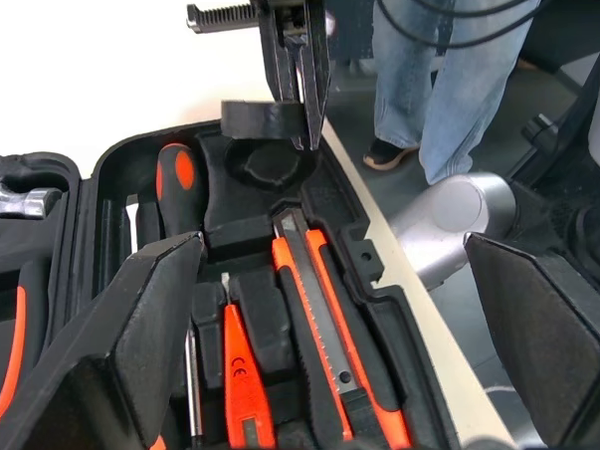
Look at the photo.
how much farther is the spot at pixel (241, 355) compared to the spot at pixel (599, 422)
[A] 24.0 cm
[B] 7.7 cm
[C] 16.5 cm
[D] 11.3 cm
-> [D]
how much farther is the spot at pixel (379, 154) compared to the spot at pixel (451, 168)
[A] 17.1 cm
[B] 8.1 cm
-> [A]
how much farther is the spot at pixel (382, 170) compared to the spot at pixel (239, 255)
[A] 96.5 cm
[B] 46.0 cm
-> [A]
